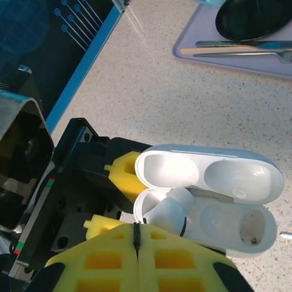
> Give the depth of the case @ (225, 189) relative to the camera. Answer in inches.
4.0 in
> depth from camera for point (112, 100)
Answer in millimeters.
592 mm
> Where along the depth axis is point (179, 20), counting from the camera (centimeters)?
59.7 cm
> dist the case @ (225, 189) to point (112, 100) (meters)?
0.520 m
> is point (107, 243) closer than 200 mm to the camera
Yep
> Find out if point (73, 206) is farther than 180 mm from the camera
Nope
